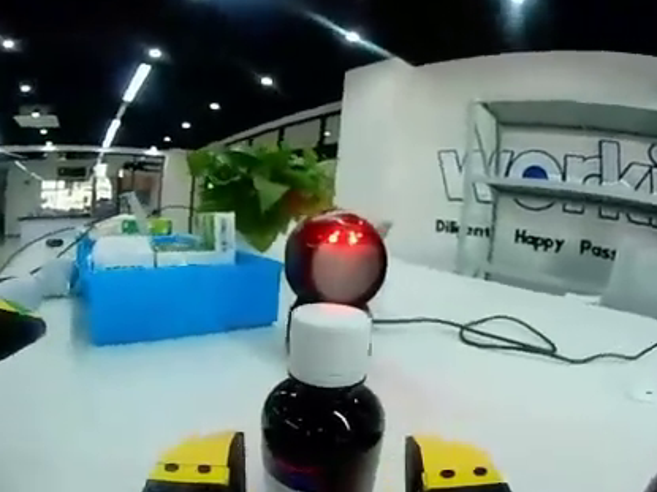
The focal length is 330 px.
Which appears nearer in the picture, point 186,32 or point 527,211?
point 527,211

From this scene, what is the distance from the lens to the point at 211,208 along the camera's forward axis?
0.617 metres

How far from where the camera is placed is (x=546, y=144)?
2031 mm

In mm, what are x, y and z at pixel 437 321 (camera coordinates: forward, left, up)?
(433, -149, -102)

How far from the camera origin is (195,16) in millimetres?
2447

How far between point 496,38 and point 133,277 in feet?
10.070

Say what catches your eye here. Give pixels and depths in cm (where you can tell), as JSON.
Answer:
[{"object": "blue bin", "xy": [178, 291], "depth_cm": 31.1}, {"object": "red glowing dome", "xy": [334, 255], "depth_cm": 27.3}, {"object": "plant", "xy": [260, 189], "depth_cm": 59.3}, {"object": "dark brown medicine bottle", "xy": [323, 442], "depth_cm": 9.5}, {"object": "white table", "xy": [54, 489]}]

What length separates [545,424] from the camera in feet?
0.620

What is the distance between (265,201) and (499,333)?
0.441 meters

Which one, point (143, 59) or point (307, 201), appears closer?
point (307, 201)

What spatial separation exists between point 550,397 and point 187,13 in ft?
11.488

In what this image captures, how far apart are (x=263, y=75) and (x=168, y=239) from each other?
3844 millimetres

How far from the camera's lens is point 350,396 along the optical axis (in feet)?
0.351

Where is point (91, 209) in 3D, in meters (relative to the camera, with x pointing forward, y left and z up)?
(4.820, 4.166, 0.743)

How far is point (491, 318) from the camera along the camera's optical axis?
0.476m

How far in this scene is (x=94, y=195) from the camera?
4.867 metres

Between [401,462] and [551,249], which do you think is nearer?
[401,462]

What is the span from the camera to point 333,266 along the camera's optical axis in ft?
0.897
